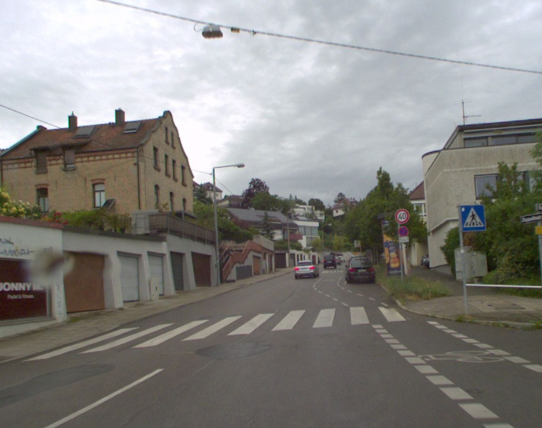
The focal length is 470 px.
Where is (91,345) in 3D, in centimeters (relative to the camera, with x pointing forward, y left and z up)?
(1145, 435, -320)

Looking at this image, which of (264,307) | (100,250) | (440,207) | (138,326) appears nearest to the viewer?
(138,326)

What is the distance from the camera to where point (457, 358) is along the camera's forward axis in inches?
283

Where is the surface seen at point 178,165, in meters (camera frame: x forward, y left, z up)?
(42.84, 8.16, 4.16)

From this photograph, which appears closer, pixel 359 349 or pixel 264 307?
pixel 359 349

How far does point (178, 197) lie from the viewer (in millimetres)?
42289

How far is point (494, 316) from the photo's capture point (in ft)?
39.7

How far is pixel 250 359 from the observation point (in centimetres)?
791

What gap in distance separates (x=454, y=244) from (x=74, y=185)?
2771 cm

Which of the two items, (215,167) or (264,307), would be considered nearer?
(264,307)

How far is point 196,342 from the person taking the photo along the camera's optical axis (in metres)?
10.2

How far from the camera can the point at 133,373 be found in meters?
7.53

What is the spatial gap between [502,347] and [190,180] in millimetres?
39966

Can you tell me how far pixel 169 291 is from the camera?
25.8 meters

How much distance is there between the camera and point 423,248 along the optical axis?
141 feet

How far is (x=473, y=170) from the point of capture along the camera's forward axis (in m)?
27.6

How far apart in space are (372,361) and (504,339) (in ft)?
11.7

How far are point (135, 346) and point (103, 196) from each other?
91.7 feet

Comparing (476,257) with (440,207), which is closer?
(476,257)

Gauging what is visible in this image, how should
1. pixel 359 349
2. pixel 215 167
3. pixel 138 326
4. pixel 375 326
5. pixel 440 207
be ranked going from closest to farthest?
pixel 359 349 → pixel 375 326 → pixel 138 326 → pixel 440 207 → pixel 215 167

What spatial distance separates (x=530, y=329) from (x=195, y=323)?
928cm

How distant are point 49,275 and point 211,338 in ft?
26.4

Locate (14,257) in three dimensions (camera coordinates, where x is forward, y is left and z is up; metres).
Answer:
(14.31, 7.57, -1.32)
